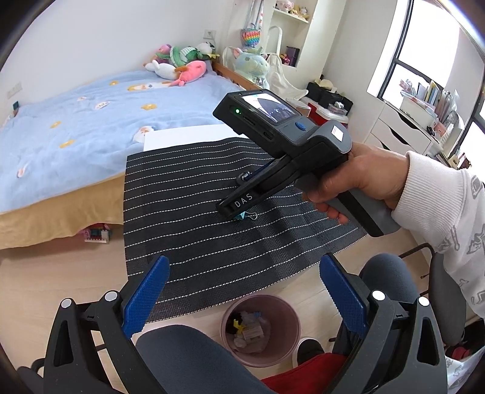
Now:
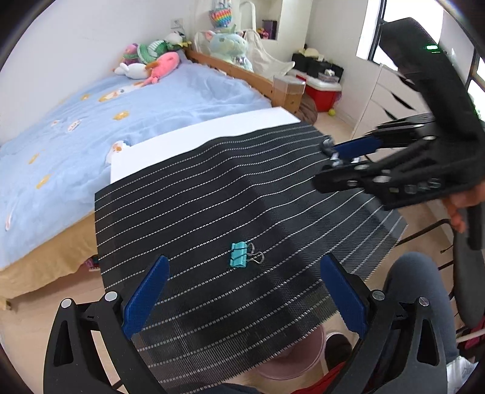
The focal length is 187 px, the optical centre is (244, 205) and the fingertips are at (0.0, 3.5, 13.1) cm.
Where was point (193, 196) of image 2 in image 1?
[211, 172]
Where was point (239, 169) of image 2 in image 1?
[249, 160]
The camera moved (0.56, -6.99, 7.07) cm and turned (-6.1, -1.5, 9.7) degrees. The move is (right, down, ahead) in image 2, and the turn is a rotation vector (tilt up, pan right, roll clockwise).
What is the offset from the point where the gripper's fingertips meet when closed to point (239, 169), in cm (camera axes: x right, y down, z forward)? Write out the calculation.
In image 1: (249, 160)
Lens distortion: small
Without the rotation = (249, 160) rotated by (6.1, 1.5, -9.7) degrees = (244, 138)
Parallax in y = 138 - 169 = -31 px
Pixels from centre = 138 - 205 = -67 px
Depth = (focal length × move down - pixels from centre × move ahead) / parallax = (187 × (-6.99) - (-67) × 7.07) / (-31) = (-1307.13 - (-473.69)) / (-31) = -833.44 / (-31) = 26.9 cm
Right of the camera = (x - centre x) × depth / focal length = (239 - 244) × 26.9 / 187 = -0.7 cm
Down from the camera = (y - centre y) × depth / focal length = (169 - 205) × 26.9 / 187 = -5.2 cm
From the fingertips = (right, down, depth) - fingertips = (-0.7, -5.2, 26.9) - (0.0, 3.5, 13.1) = (-0.7, -8.7, 13.8) cm
Would the fingertips close on that exact spot? no
